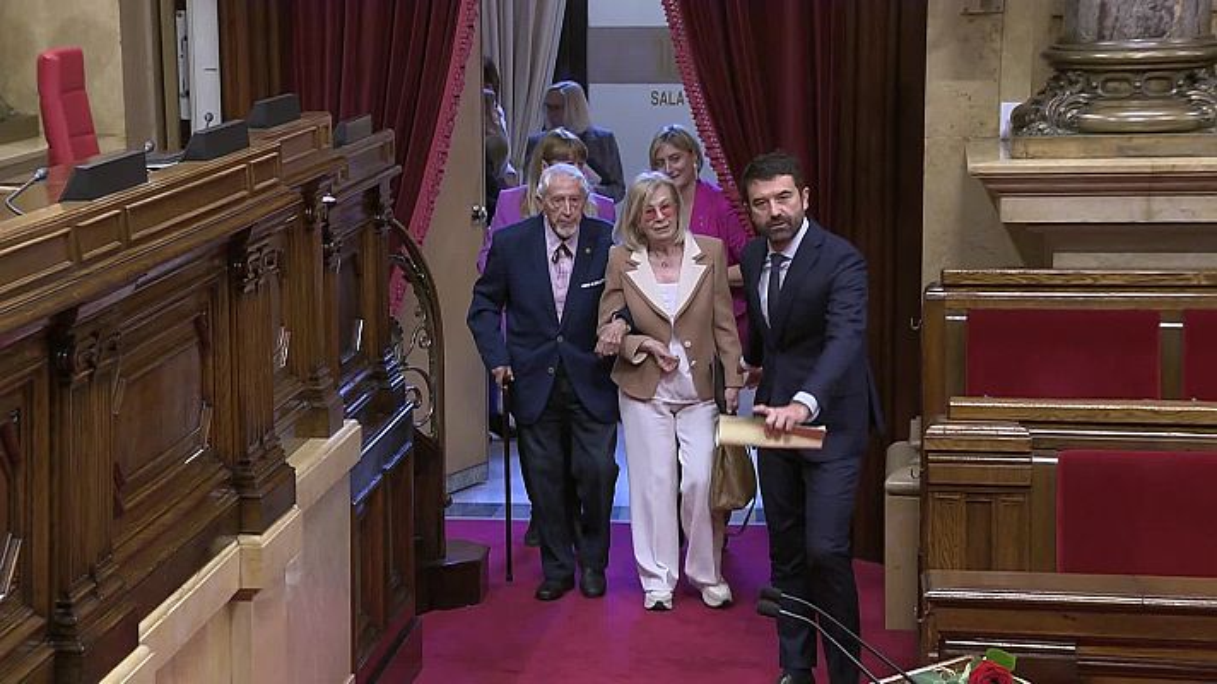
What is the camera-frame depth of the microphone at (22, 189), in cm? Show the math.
Opposite edges: (0, 190), (48, 169)
Physical span across the view ≈ 9.3 cm
Span in pixels = √((48 − 0)² + (190 − 169)²) = 52 px
Focal length ≈ 2050 px
Depth = focal length × physical span ÷ span in pixels = 2050 × 9.3 ÷ 52 = 366.6 cm
